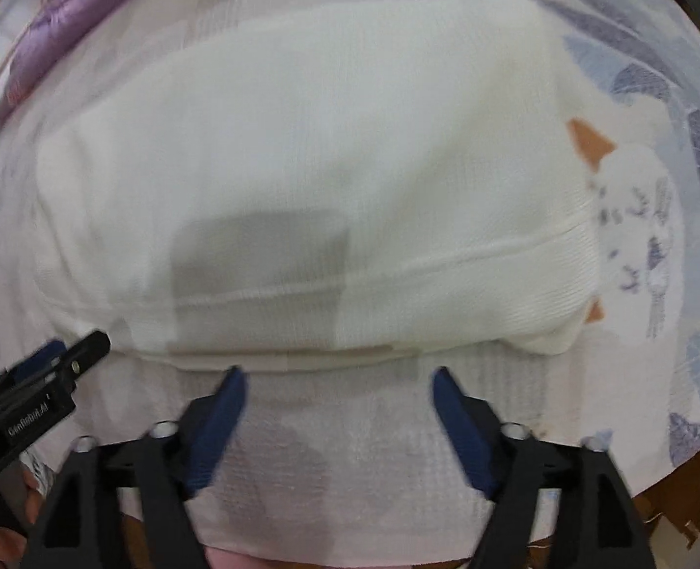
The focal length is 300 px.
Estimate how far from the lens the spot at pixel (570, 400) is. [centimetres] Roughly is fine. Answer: 17 cm
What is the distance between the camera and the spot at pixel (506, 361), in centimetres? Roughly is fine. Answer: 18 cm
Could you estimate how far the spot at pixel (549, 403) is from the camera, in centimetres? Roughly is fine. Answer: 18 cm
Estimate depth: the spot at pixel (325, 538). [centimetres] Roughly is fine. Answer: 20 cm
